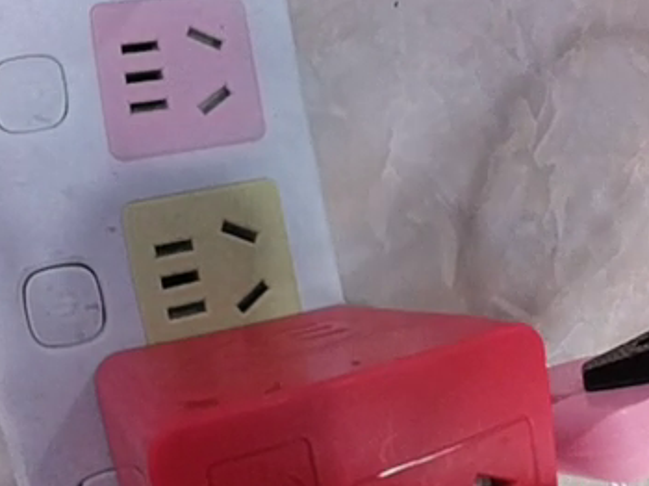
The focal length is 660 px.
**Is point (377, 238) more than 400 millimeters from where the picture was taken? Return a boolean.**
false

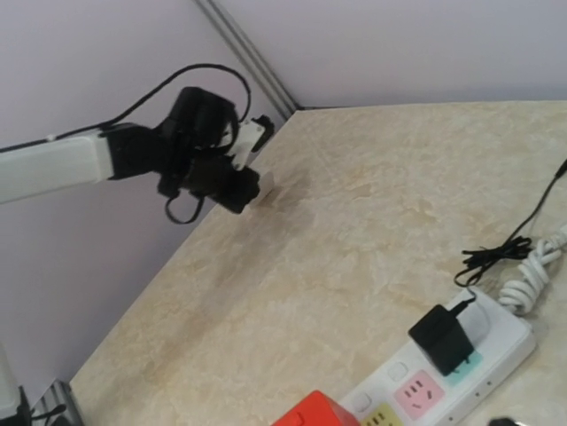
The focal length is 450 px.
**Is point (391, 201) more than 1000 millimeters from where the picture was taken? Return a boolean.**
false

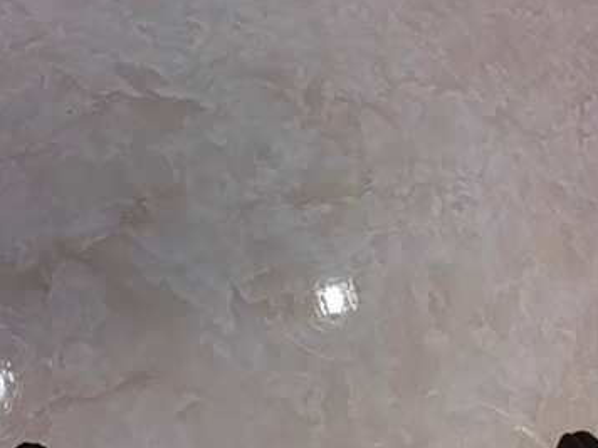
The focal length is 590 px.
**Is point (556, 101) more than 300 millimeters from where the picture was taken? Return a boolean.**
true

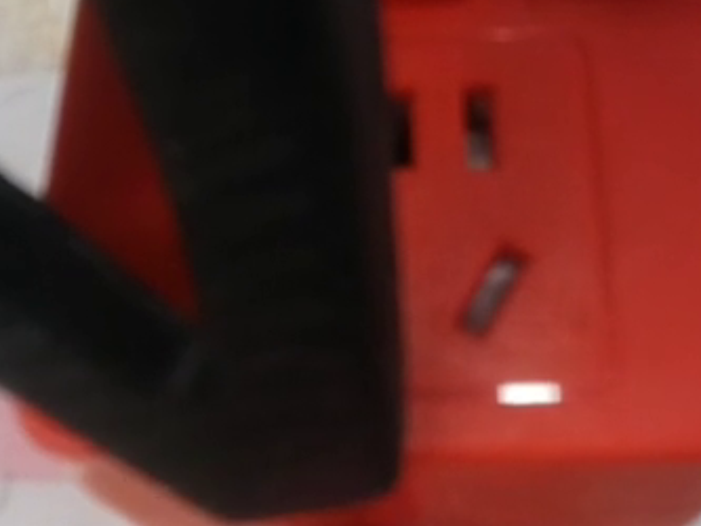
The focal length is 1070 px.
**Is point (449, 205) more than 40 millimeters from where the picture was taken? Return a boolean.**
true

